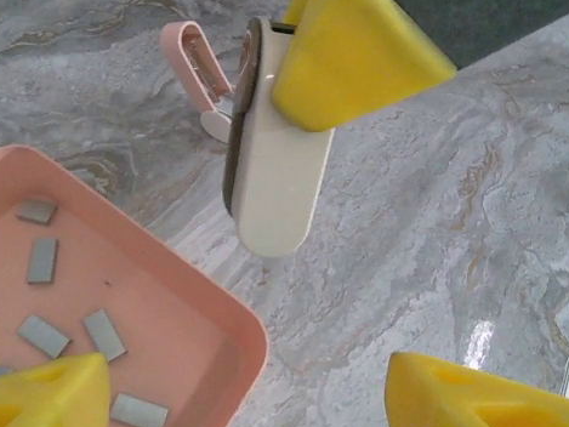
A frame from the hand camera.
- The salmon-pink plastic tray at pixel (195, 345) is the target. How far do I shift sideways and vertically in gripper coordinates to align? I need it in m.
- Left: 0.03 m and down: 0.11 m.
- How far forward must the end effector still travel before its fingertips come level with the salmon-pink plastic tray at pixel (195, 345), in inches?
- Approx. 5 in.
